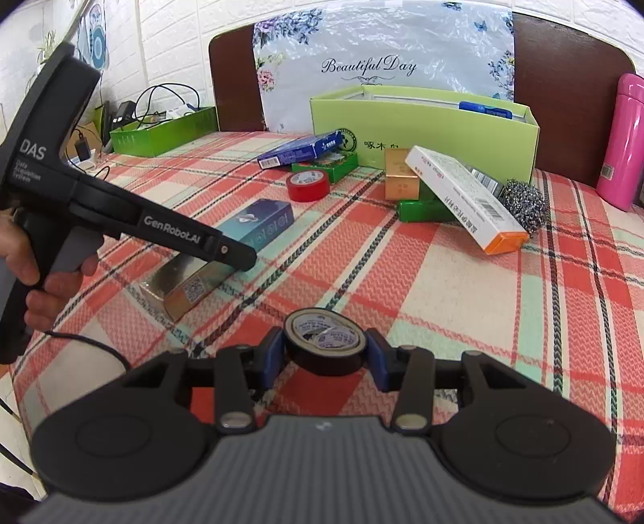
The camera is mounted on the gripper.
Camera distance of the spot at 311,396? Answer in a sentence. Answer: The depth of the spot at 311,396 is 14.3 centimetres.
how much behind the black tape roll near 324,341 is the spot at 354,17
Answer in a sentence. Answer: The depth offset of the spot at 354,17 relative to the black tape roll near 324,341 is 25.0 centimetres.
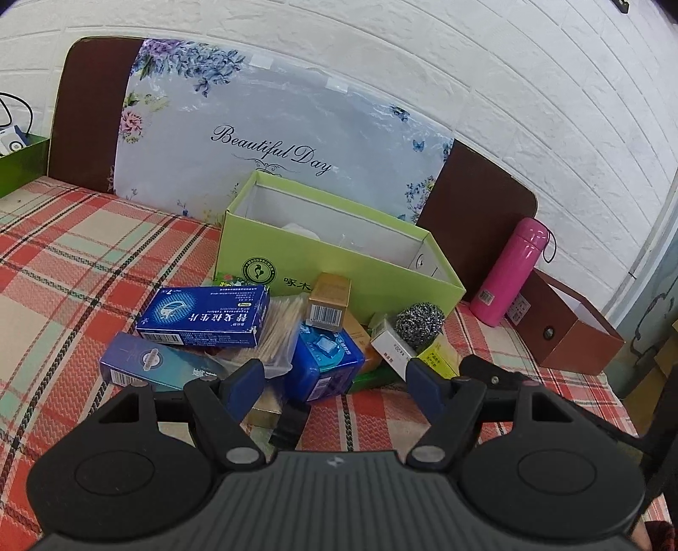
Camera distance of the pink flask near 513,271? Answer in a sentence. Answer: The depth of the pink flask near 513,271 is 46.4 centimetres.
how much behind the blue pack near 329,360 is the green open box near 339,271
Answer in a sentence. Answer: The depth offset of the green open box near 339,271 relative to the blue pack near 329,360 is 9.0 centimetres.
